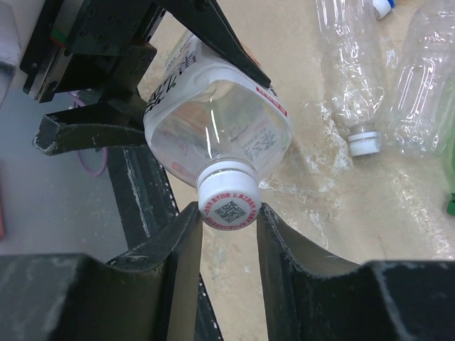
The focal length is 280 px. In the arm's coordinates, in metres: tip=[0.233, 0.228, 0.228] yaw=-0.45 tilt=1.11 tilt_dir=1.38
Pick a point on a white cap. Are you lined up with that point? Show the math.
White cap: pixel (228, 185)
Where the gripper would land if lowered vertically: (311, 216)
Offset right in the picture ≈ 0.012 m, after correcting for the viewing angle (in raw pixels, the point is left of the landing spot)
Offset up in the picture ≈ 0.009 m
Picture right, in the arm's axes = (cos(yaw), sin(yaw)) = (cos(-0.45), sin(-0.45)) = (0.900, -0.435)
Picture up, in the arm's axes = (-sin(yaw), cos(yaw)) = (0.435, 0.900)
Move = offset right × picture right + offset up × picture up = 0.012 × (0.900, -0.435) + 0.009 × (0.435, 0.900) = (0.015, 0.003) m
New position = tip + move = (0.233, 0.228) + (0.015, 0.003) = (0.248, 0.231) m
Distance to move = √(0.015² + 0.003²) = 0.015 m
Lined up (within 0.02 m)? 0.015 < 0.02, so yes
